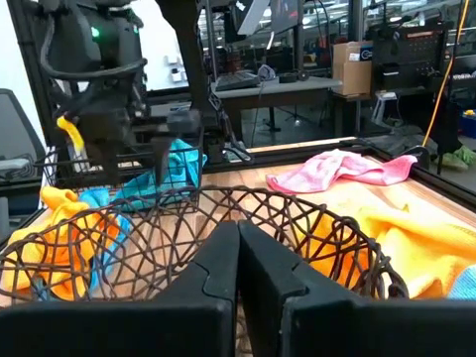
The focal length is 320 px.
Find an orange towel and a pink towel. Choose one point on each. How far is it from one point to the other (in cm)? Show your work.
Orange towel: at (433, 248), depth ≈ 33.6 cm
Pink towel: at (336, 164), depth ≈ 66.6 cm
Difference across the image ≈ 10.9 cm
Depth difference = 66.6 − 33.6 = 33.0 cm
Straight-line distance = √(difference across the image² + depth difference²) = √(10.9² + 33.0²) = 34.8 cm
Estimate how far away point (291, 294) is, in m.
0.061
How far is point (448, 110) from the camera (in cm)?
275.1
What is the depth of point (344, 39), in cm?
287.8
